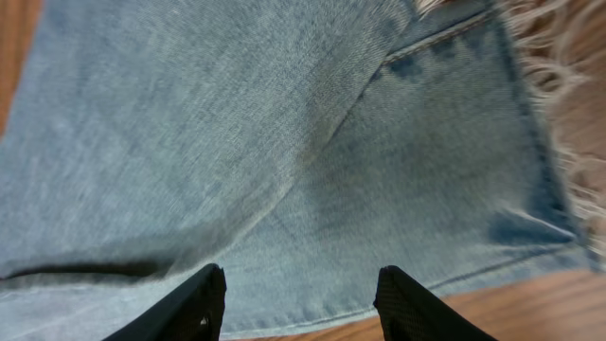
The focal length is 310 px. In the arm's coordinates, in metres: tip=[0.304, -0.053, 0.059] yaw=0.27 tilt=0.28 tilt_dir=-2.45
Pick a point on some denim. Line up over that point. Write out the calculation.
Denim: at (297, 141)
Where the gripper would land: (335, 171)
Offset right in the image ≈ -0.019 m
Offset up in the image ≈ 0.014 m
Image right, in the arm's axes = (cos(yaw), sin(yaw)) = (cos(0.27), sin(0.27)) = (0.964, 0.267)
Image up, in the arm's axes = (-sin(yaw), cos(yaw)) = (-0.267, 0.964)
Move = offset right * image right + offset up * image up = -0.019 * (0.964, 0.267) + 0.014 * (-0.267, 0.964) = (-0.022, 0.008) m
New position = tip + move = (0.304, -0.053) + (-0.022, 0.008) = (0.282, -0.045) m
Distance to move = sqrt((-0.022)^2 + 0.008^2) = 0.023 m
Lined up before moving (within 0.02 m)? 0.023 >= 0.02, so no
